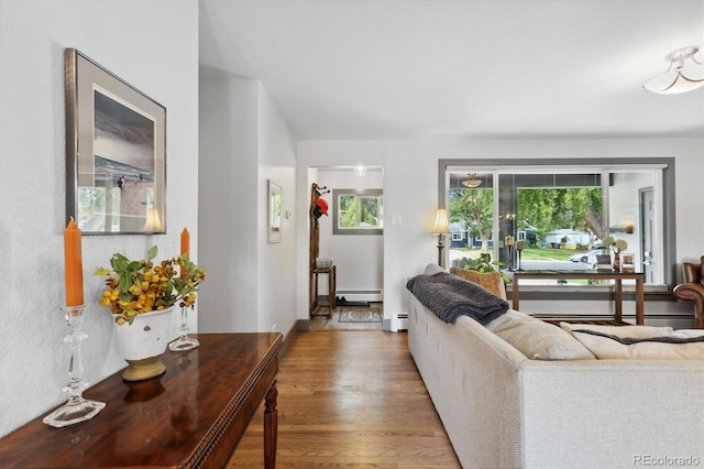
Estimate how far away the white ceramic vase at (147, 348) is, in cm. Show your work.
Opposite edges: (144, 313), (144, 380)
Actual size ≈ 19.0 cm
Size in the image = 380 − 313 = 67 px
Focal length ≈ 340 px
Distance = focal length × actual size ÷ size in the image = 340 × 19.0 ÷ 67 = 96.4 cm
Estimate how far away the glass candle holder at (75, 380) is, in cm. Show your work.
Opposite edges: (83, 304), (59, 427)
Actual size ≈ 28.4 cm
Size in the image = √((83 − 59)² + (427 − 304)²) = 125 px
Distance = focal length × actual size ÷ size in the image = 340 × 28.4 ÷ 125 = 77.2 cm
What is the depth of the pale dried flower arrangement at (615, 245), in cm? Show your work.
Opposite edges: (603, 240), (627, 248)
Actual size ≈ 33.1 cm
Size in the image = √((627 − 603)² + (248 − 240)²) = 25 px
Distance = focal length × actual size ÷ size in the image = 340 × 33.1 ÷ 25 = 450.2 cm
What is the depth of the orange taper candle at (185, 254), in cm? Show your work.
Opposite edges: (185, 227), (184, 276)
Actual size ≈ 18.6 cm
Size in the image = √((185 − 184)² + (276 − 227)²) = 49 px
Distance = focal length × actual size ÷ size in the image = 340 × 18.6 ÷ 49 = 129.1 cm
